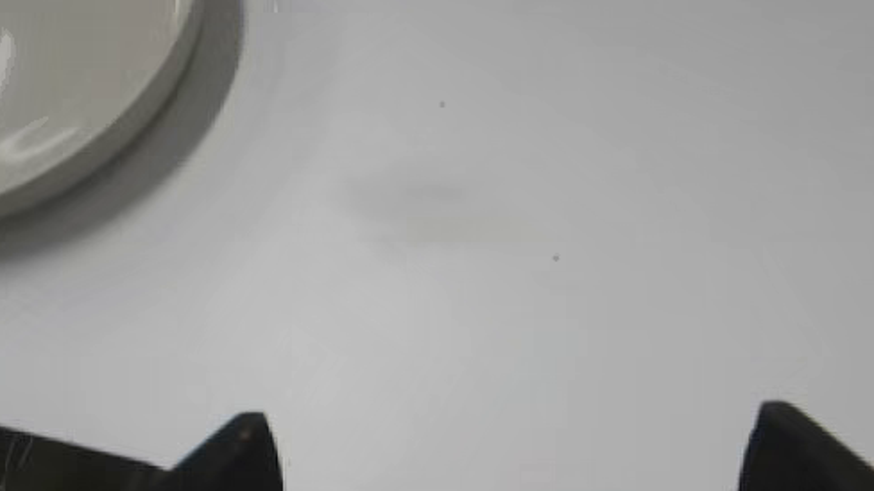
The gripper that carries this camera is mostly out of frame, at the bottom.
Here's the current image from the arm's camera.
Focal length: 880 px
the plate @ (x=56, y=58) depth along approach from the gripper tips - 252 millimetres
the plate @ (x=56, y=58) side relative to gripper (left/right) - Left
